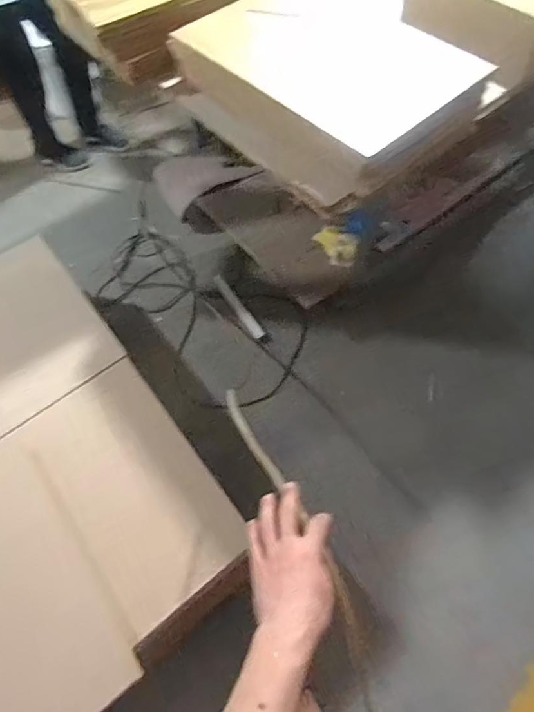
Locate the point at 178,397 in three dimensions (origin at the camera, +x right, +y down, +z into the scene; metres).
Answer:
(-0.311, 0.139, 1.658)

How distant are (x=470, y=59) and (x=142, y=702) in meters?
1.49

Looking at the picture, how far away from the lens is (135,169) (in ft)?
6.54

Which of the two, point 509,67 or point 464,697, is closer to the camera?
point 509,67

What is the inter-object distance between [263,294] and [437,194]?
2.491 ft

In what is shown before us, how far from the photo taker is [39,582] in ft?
3.37

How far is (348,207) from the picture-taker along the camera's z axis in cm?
93.2

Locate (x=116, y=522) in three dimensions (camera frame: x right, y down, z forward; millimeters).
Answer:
(-344, 374, 1103)

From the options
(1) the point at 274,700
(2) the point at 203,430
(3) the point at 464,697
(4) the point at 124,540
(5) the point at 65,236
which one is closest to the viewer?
(1) the point at 274,700

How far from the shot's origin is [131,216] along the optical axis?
6.283 ft

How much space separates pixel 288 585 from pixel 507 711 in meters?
1.16

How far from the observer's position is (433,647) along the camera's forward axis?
4.486 feet

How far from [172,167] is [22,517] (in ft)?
5.07

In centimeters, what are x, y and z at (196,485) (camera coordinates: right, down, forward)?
(-16.9, 30.2, 114.9)

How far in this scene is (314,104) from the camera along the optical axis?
48.24 inches

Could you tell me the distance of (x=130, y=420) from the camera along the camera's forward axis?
1165mm

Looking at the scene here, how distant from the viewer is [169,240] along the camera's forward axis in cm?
186.4

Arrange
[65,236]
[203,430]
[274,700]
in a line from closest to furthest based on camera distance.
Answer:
1. [274,700]
2. [203,430]
3. [65,236]

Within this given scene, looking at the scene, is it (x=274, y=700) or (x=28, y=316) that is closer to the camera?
(x=274, y=700)

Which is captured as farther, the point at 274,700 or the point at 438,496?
the point at 438,496

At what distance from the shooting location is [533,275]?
1996 millimetres

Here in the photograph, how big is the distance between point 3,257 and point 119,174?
836 mm

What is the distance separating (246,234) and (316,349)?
1.657 ft
